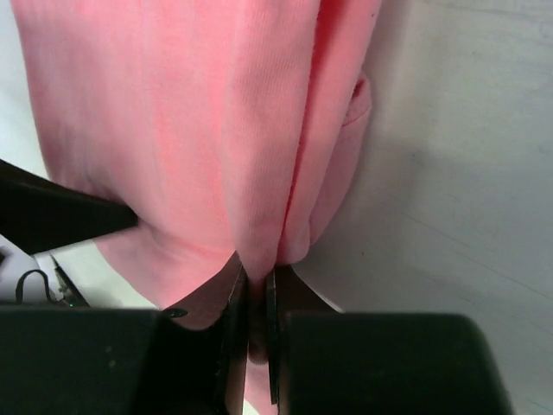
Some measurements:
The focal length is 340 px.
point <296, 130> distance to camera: 4.0 inches
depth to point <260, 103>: 4.0 inches
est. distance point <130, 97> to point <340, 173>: 5.2 inches
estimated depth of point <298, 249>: 4.8 inches
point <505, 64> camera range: 2.8 inches
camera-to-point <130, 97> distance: 7.1 inches
